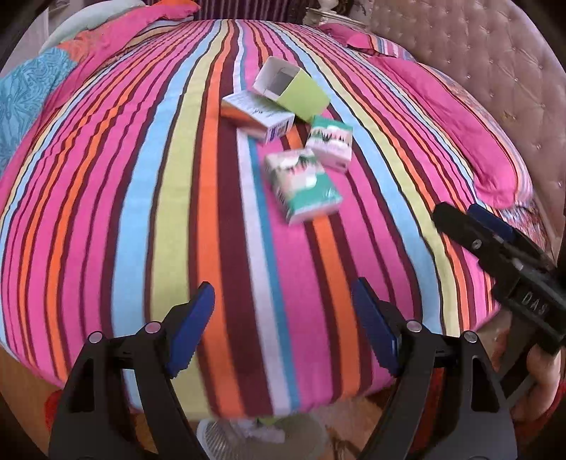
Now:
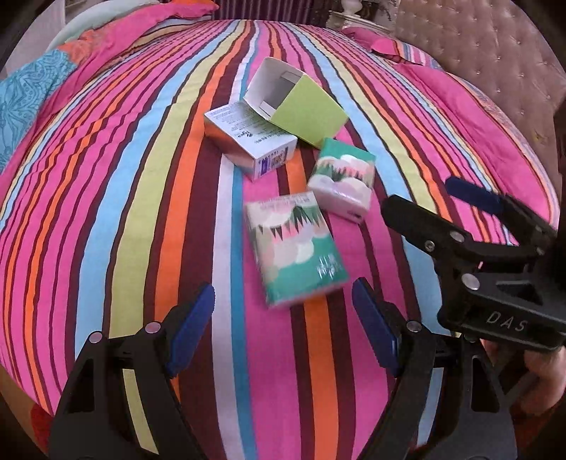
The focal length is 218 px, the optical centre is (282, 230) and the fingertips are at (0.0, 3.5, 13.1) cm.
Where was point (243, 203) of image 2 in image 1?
[260, 159]
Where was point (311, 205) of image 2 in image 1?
[311, 155]
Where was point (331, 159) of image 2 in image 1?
[321, 128]
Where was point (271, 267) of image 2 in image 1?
[289, 192]
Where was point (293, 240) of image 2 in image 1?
[302, 175]
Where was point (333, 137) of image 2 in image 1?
[320, 114]
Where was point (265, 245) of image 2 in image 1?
[283, 179]
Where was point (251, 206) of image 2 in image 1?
[269, 155]
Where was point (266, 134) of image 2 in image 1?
[273, 112]
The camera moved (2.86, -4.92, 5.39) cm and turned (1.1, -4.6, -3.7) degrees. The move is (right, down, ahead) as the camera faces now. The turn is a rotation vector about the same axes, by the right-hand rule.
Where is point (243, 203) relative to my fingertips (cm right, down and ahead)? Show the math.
In image 1: (260, 159)
Lens distortion: small
Without the rotation = (260, 159) rotated by (-1.1, 4.6, 3.7) degrees = (282, 163)
Parallax in y = 163 − 203 = -40 px
Pixels from centre = 163 − 230 = -67 px
Depth = (focal length × move down − pixels from centre × move ahead) / parallax = (218 × (-4.92) − (-67) × 5.39) / (-40) = (-1072.56 − (-361.13)) / (-40) = -711.43 / (-40) = 17.8 cm
Right of the camera ≈ -3.3 cm
Down from the camera ≈ -2.3 cm
Offset = (right, down, depth) − fingertips = (-3.3, -2.3, 17.8) − (0.0, 3.5, 13.1) = (-3.3, -5.8, 4.7) cm
Between the fingers? no
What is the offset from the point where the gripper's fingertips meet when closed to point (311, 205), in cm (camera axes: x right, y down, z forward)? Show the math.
In image 1: (311, 155)
Lens distortion: too large to triangulate
Estimated depth ≈ 14.6 cm
Right of the camera = (x − centre x) × depth / focal length = (311 − 282) × 14.6 / 218 = 1.9 cm
Down from the camera = (y − centre y) × depth / focal length = (205 − 230) × 14.6 / 218 = -1.7 cm
Offset = (right, down, depth) − fingertips = (1.9, -1.7, 14.6) − (0.0, 3.5, 13.1) = (1.9, -5.2, 1.5) cm
Between the fingers? no
